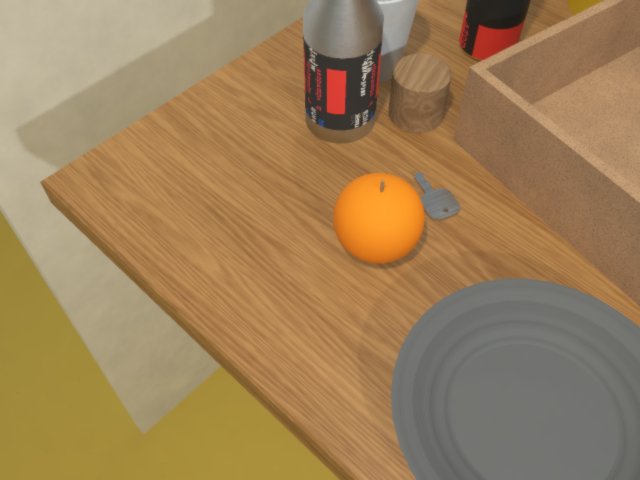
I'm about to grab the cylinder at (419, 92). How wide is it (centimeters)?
4.4
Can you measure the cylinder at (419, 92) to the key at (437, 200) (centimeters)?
8.6
